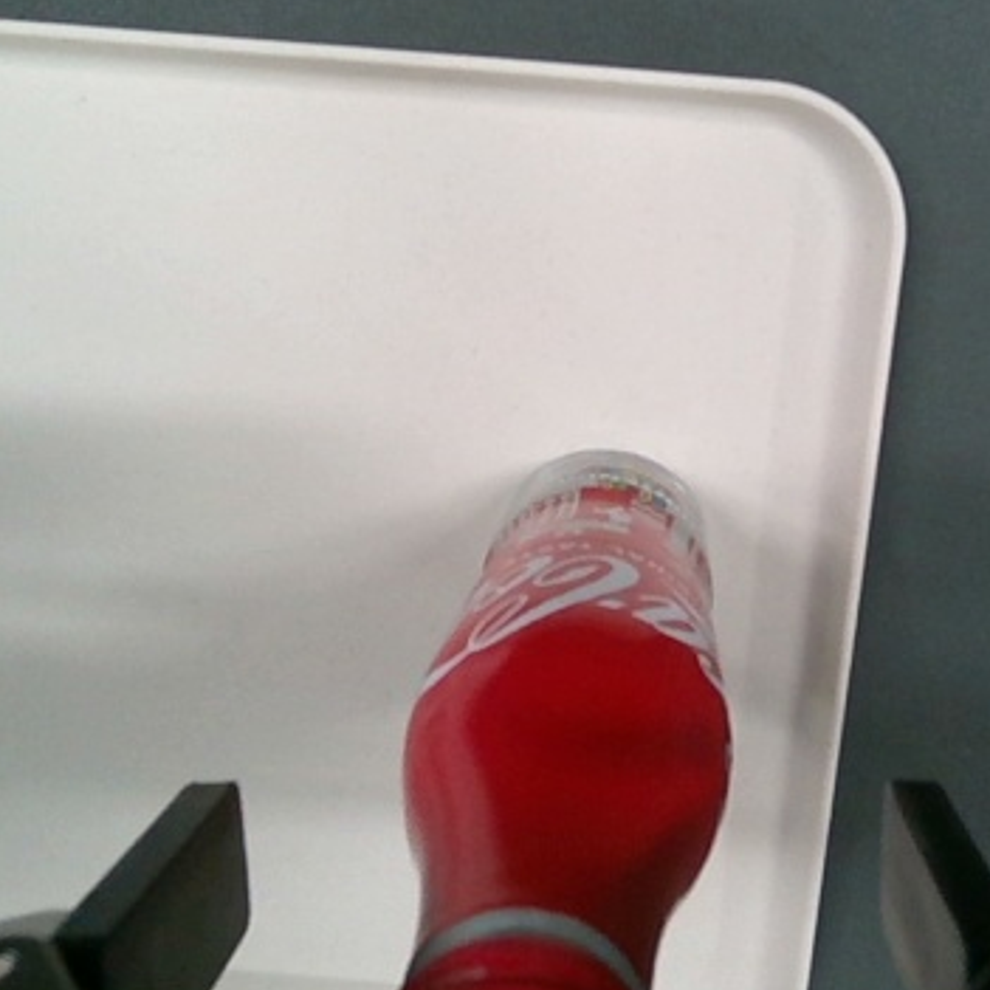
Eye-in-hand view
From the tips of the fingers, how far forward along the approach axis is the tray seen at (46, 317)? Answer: approximately 12.0 cm
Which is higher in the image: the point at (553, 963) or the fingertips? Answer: the fingertips
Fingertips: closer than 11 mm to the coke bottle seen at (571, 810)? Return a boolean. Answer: false
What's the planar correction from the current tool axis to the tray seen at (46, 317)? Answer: 13.3 cm left; 6.6 cm up
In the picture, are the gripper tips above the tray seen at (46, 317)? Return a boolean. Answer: false
